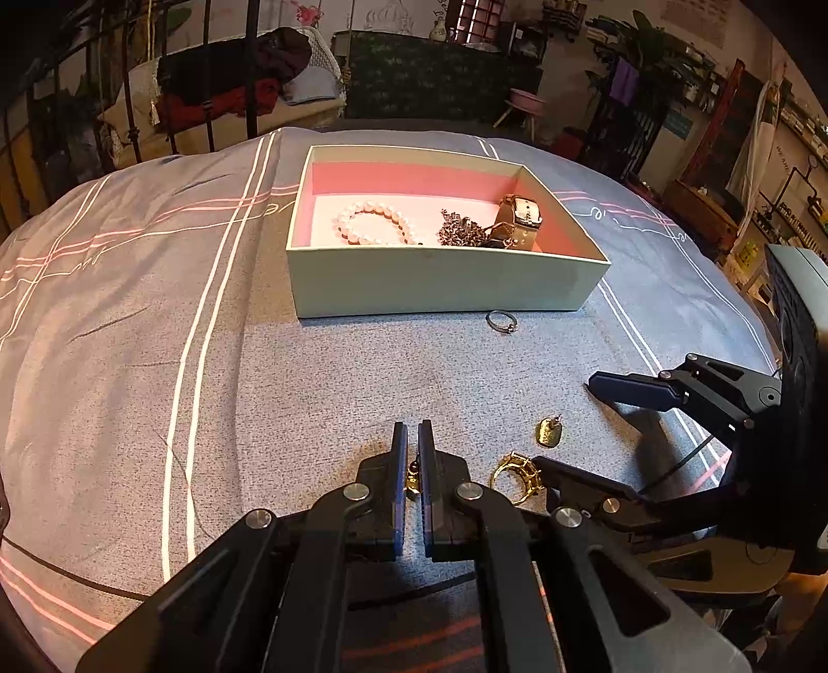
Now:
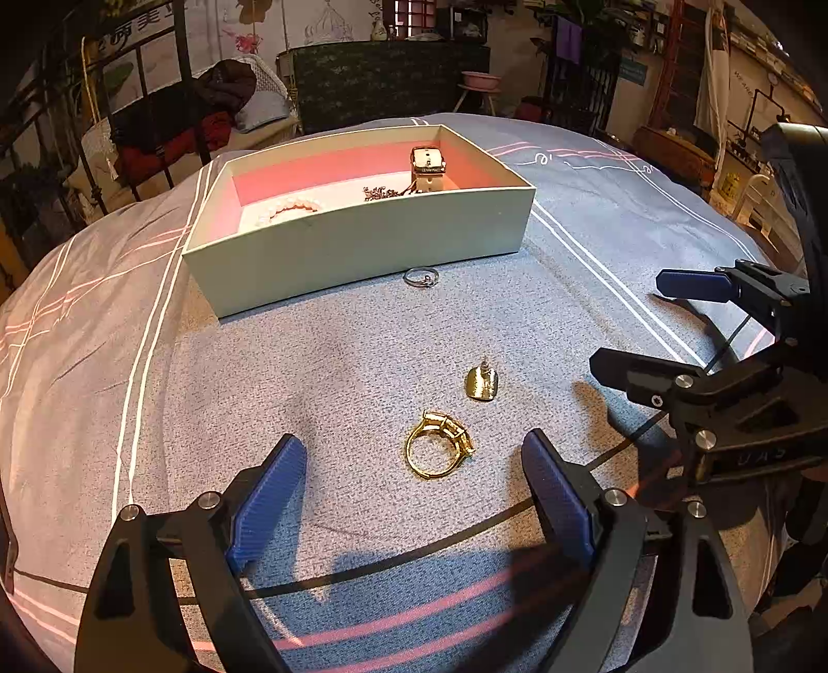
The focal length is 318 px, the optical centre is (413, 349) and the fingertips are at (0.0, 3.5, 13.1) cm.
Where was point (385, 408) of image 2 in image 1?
[478, 444]
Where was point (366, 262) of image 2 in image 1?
[460, 299]
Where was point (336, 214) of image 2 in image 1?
[451, 253]
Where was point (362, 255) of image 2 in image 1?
[460, 293]
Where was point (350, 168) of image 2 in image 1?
[430, 185]
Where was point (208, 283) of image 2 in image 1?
[303, 283]
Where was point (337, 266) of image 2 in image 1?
[435, 297]
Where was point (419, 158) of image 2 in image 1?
[520, 209]
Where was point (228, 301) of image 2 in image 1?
[318, 306]
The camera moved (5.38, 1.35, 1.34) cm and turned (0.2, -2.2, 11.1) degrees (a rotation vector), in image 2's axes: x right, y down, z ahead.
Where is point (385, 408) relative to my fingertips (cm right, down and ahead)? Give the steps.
In image 1: (478, 444)
Lens distortion: small
Without the rotation = (478, 444) rotated by (-0.2, 2.2, -11.1) degrees = (508, 430)
Parallax in x = 508 - 385 = 123 px
Pixels from centre = 508 - 413 = 95 px
Depth = (focal length · move right - pixels from centre · move ahead) / parallax = (318 · 5.38 - 95 · 1.34) / 123 = (1710.84 - 127.3) / 123 = 1583.54 / 123 = 12.9 cm
Right of the camera = (x - centre x) · depth / focal length = (385 - 413) · 12.9 / 318 = -1.1 cm
Down from the camera = (y - centre y) · depth / focal length = (408 - 349) · 12.9 / 318 = 2.4 cm
Offset = (right, down, depth) - fingertips = (-1.1, 2.4, 12.9) - (0.0, 3.5, 13.1) = (-1.1, -1.1, -0.2) cm
Between the fingers? maybe
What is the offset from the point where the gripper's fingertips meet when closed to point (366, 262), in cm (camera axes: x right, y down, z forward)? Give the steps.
In image 1: (460, 299)
Lens distortion: small
Without the rotation = (460, 299) rotated by (-0.2, 2.2, -11.1) degrees = (462, 291)
Parallax in x = 462 - 366 = 96 px
Pixels from centre = 462 - 413 = 49 px
Depth = (focal length · move right - pixels from centre · move ahead) / parallax = (318 · 5.38 - 49 · 1.34) / 96 = (1710.84 - 65.66) / 96 = 1645.18 / 96 = 17.1 cm
Right of the camera = (x - centre x) · depth / focal length = (366 - 413) · 17.1 / 318 = -2.5 cm
Down from the camera = (y - centre y) · depth / focal length = (262 - 349) · 17.1 / 318 = -4.7 cm
Offset = (right, down, depth) - fingertips = (-2.5, -4.7, 17.1) - (0.0, 3.5, 13.1) = (-2.5, -8.2, 4.0) cm
Between the fingers? no
